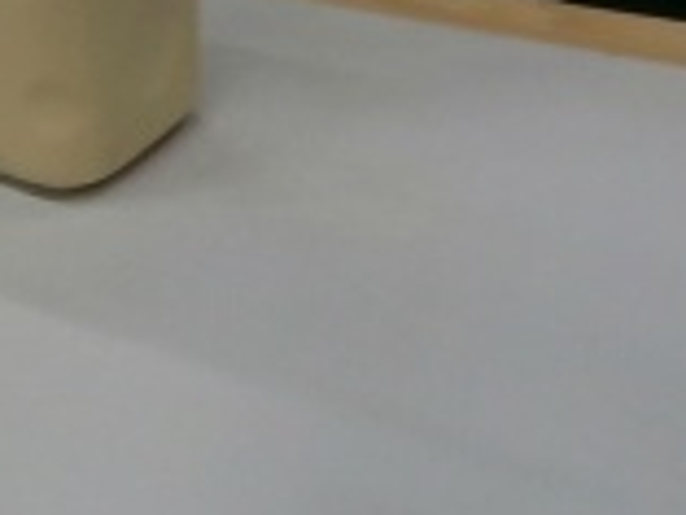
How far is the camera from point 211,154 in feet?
1.06

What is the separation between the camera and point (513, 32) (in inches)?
18.24

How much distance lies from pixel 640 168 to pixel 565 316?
86mm

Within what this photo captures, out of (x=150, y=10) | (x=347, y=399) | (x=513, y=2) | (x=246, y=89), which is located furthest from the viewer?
(x=513, y=2)

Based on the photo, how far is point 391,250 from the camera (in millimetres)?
283

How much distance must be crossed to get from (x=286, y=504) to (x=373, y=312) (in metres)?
0.07

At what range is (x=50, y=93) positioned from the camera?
0.27 meters

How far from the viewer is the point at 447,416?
0.759 ft

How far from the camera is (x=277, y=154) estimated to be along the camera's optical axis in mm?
324

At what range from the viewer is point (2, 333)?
0.24m

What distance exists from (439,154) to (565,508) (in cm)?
14.7

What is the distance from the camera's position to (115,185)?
305 millimetres

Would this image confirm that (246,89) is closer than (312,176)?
No

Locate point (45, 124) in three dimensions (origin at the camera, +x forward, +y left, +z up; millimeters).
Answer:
(275, 89, 40)

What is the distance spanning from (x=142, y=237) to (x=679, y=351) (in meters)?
0.15

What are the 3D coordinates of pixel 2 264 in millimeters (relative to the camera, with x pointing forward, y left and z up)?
(268, 100, -2)

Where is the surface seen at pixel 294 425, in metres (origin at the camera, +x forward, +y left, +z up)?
(0.226, 0.012, -0.040)

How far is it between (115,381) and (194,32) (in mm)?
134

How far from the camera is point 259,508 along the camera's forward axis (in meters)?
0.21

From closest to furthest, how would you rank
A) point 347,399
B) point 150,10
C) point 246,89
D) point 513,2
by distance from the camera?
point 347,399
point 150,10
point 246,89
point 513,2

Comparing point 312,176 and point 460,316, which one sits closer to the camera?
point 460,316

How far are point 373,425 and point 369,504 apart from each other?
23mm

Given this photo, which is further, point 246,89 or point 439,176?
point 246,89
